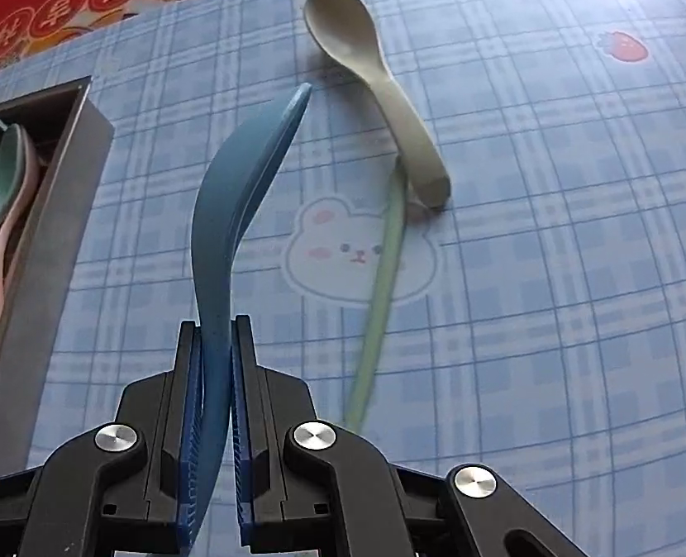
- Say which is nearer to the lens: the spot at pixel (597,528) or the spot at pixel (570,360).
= spot at pixel (597,528)
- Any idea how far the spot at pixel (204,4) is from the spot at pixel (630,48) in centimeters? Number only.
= 28.3
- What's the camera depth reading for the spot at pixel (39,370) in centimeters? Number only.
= 21.3
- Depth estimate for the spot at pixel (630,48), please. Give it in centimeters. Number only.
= 22.8
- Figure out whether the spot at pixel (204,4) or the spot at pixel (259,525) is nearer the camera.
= spot at pixel (259,525)
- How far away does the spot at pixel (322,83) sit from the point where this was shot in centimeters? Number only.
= 25.9
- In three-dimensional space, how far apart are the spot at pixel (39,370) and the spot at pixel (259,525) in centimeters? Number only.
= 19.9
